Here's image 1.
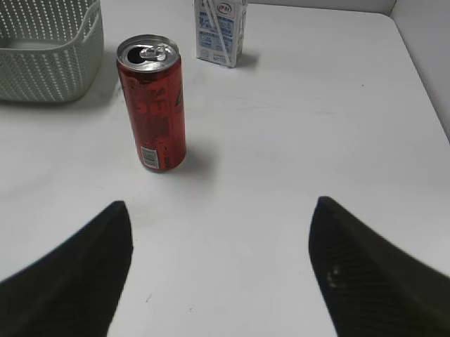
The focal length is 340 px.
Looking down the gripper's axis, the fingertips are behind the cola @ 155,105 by 19.9 cm.
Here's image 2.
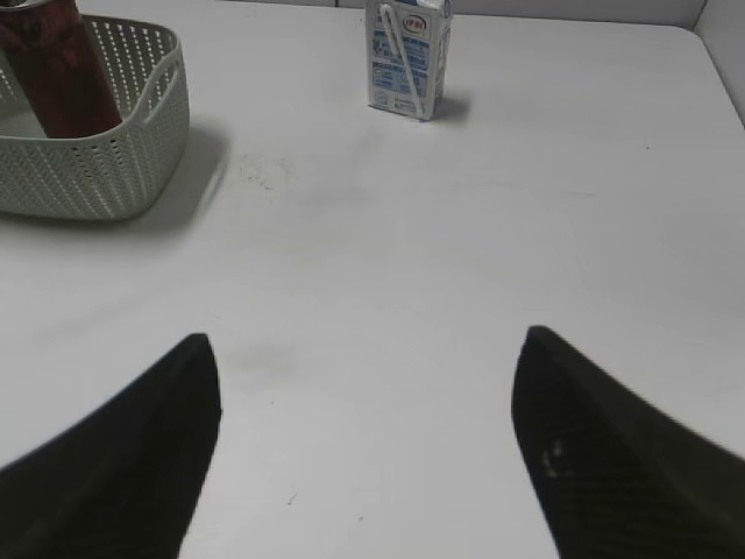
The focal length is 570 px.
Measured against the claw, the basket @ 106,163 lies left.
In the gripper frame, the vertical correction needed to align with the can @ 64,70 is 3.0 cm up.
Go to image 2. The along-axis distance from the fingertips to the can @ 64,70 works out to 29.6 cm.
